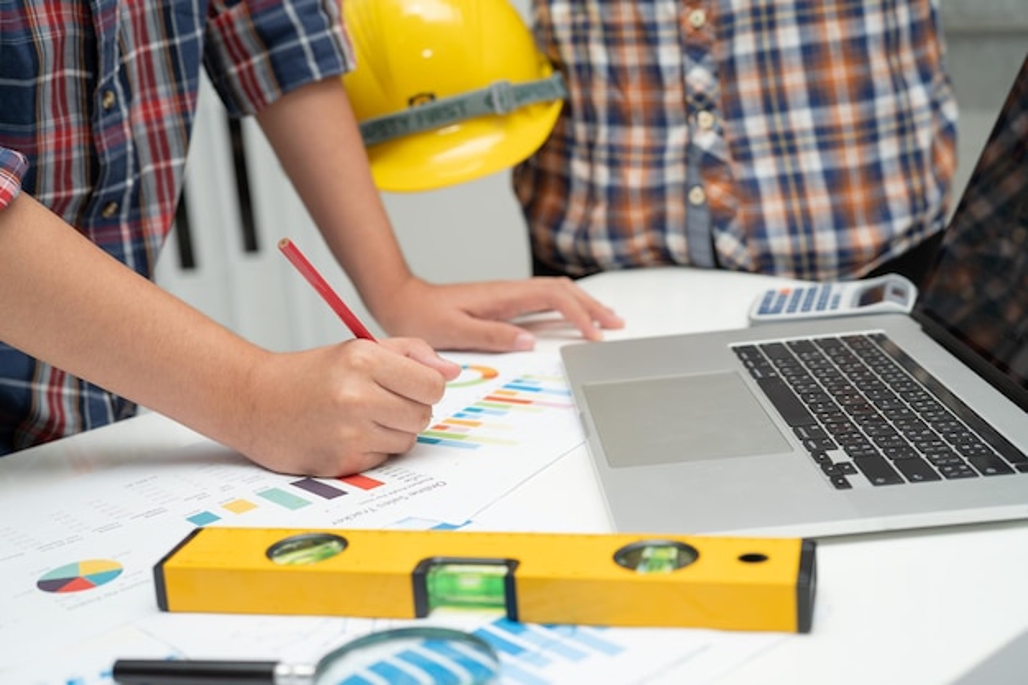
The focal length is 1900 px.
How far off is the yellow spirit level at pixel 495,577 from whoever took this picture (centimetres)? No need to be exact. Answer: Approximately 86 centimetres.
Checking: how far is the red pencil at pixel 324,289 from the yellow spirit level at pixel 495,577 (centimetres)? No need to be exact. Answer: It's about 27 centimetres.
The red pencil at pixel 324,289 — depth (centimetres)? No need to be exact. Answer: It's 107 centimetres away.
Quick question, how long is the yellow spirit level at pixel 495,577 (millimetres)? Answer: That's around 301 millimetres.
